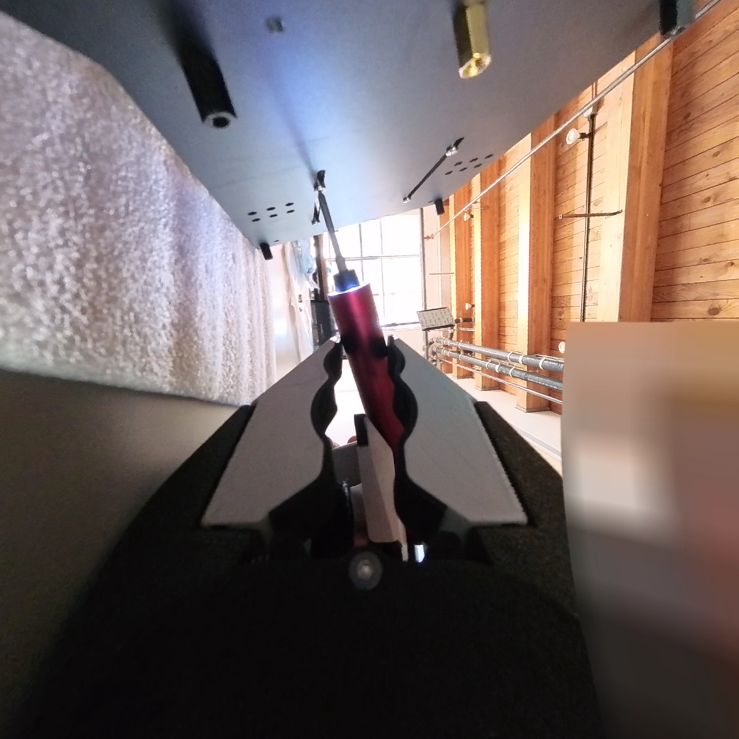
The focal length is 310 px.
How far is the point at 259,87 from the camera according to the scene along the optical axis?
6.6cm

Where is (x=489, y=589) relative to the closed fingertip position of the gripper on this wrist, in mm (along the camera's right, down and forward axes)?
(19, 49, -103)

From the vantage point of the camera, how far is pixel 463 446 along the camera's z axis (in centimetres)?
7.9

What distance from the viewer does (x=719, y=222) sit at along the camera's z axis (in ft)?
6.990

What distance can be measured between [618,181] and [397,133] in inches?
137.28

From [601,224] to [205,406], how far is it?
3.836 metres

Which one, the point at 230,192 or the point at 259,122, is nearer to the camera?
the point at 259,122

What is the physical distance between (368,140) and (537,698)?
13.5cm

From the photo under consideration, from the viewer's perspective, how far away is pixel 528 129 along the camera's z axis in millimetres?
133

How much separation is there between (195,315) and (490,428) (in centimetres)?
9.4

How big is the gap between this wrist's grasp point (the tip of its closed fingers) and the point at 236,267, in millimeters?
71

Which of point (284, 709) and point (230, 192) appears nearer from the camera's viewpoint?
point (284, 709)

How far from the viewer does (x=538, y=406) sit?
3.936 m

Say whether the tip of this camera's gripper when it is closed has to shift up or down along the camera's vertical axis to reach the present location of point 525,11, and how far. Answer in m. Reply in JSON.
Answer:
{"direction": "up", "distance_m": 0.061}

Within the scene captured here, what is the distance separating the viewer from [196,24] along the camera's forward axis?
49 millimetres

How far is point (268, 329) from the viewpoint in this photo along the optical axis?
207 mm

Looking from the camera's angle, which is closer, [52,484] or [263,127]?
[52,484]

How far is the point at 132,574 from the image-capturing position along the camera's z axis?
5.4cm

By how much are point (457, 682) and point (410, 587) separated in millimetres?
12

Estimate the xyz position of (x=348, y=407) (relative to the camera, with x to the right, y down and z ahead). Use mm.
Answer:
(-261, 468, 3864)

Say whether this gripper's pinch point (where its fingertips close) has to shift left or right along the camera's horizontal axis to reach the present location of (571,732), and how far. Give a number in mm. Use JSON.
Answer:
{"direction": "right", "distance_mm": 24}

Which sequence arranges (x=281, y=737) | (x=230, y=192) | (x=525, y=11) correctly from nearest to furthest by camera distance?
(x=281, y=737) → (x=525, y=11) → (x=230, y=192)

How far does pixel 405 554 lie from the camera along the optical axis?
159mm

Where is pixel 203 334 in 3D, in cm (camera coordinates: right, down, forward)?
(-5.3, -1.1, 9.9)

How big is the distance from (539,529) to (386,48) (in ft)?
0.340

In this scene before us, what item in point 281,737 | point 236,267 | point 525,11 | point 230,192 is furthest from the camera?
point 236,267

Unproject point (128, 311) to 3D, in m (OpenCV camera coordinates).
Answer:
(-0.050, -0.012, 0.065)
